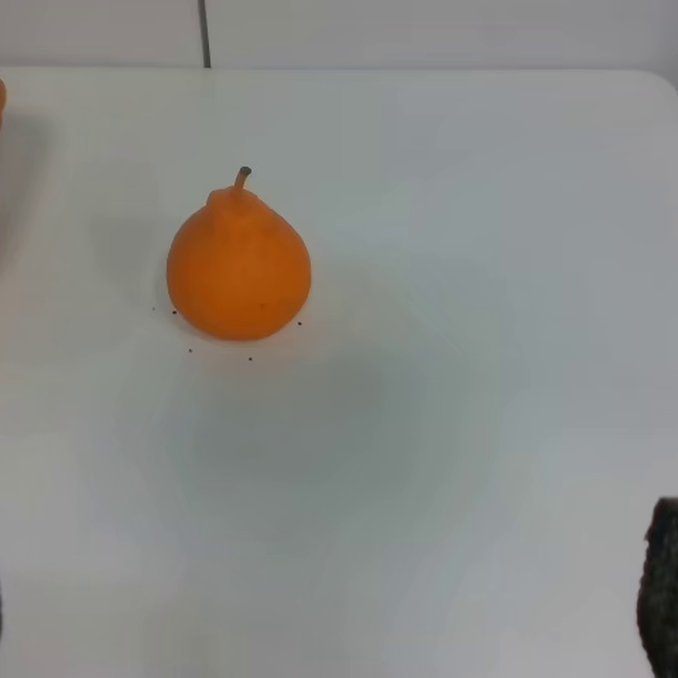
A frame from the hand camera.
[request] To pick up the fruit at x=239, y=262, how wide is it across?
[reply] about 7.8 centimeters
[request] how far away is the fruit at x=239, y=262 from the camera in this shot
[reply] about 45.5 centimeters
